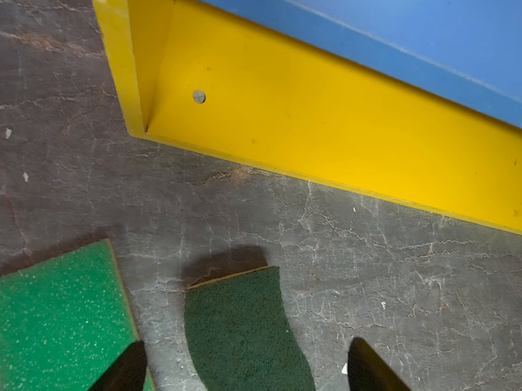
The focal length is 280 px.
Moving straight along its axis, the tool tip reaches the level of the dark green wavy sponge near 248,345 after 5.9 cm.
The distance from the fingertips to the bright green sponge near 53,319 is 12.6 cm.
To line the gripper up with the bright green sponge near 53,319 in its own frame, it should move 10.9 cm left and 4.1 cm down.
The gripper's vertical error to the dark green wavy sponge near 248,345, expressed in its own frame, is 7.5 cm down.
